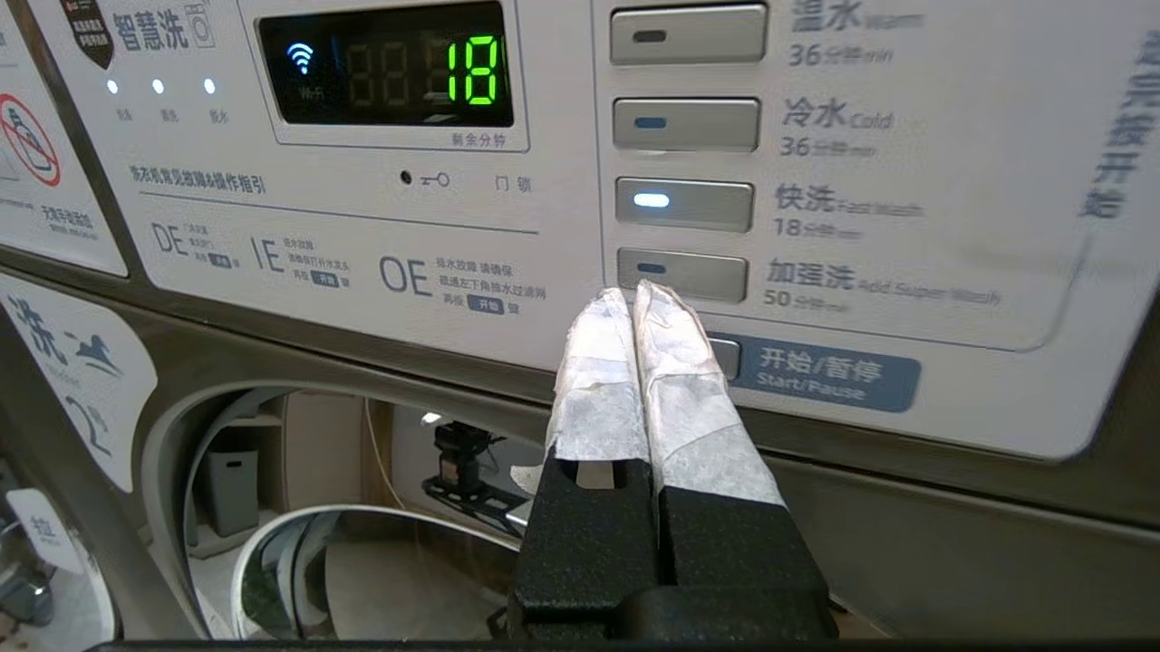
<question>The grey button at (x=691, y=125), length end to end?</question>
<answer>0.030 metres</answer>
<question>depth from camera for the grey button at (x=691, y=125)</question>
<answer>0.118 metres</answer>
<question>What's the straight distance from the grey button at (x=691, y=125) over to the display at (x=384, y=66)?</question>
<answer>0.079 metres</answer>
